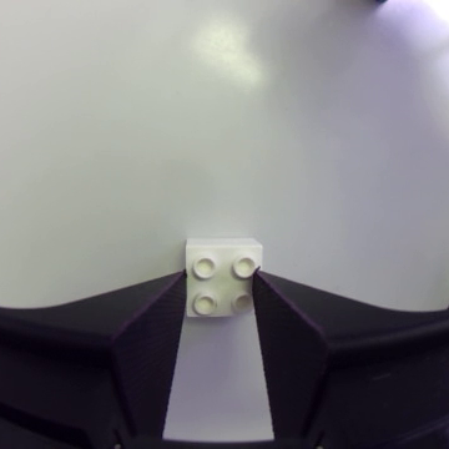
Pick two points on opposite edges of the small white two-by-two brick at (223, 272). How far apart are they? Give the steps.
Actual span ≈ 3.6 cm
Opposite edges: (223, 238), (223, 317)
Span in pixels = 317 − 238 = 79 px
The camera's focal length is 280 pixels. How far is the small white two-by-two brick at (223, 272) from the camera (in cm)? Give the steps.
Depth = focal length × actual span / span in pixels = 280 × 3.6 / 79 = 12.8 cm
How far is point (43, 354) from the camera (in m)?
0.04
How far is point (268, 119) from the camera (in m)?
0.13
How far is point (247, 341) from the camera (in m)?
0.14
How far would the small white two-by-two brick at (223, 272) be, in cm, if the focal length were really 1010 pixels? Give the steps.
Depth = focal length × actual span / span in pixels = 1010 × 3.6 / 79 = 46.0 cm
